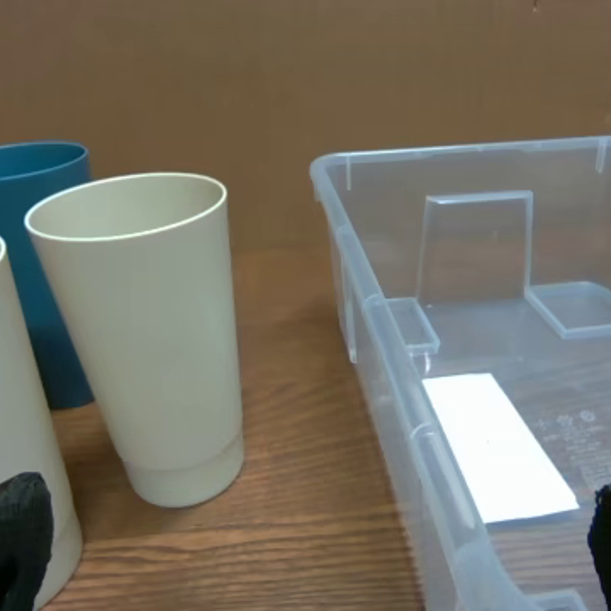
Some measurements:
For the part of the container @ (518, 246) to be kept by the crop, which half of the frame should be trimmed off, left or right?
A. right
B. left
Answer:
B. left
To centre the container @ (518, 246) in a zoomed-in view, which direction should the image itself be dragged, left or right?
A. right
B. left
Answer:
B. left
